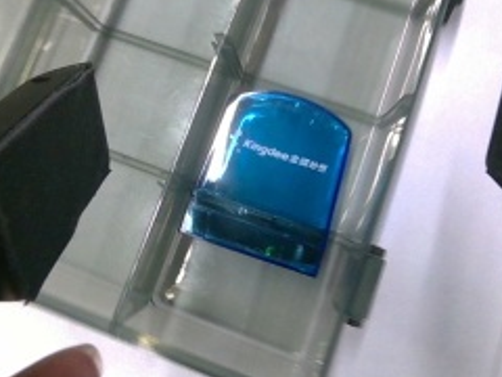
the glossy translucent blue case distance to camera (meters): 0.16
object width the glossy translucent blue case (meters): 0.05
